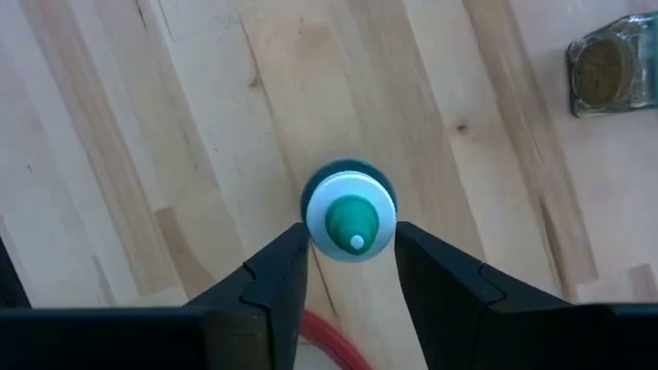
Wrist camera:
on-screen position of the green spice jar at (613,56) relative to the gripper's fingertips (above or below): Above.
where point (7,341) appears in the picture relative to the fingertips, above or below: Below.
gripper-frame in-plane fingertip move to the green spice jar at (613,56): 4.8 in right; 2.3 in up.
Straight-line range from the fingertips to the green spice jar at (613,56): 5.9 in.
